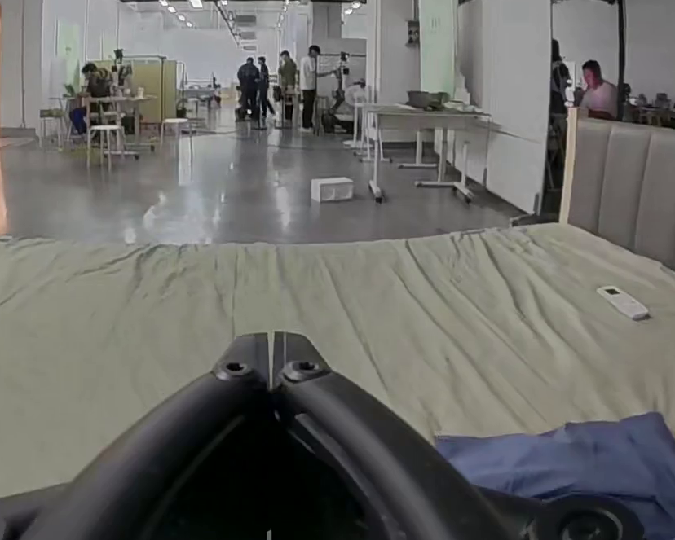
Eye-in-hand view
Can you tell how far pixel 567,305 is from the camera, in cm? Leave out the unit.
94.5

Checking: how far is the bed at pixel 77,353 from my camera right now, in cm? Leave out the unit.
69.3

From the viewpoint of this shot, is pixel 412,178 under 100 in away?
No.

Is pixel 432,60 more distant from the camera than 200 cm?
Yes.

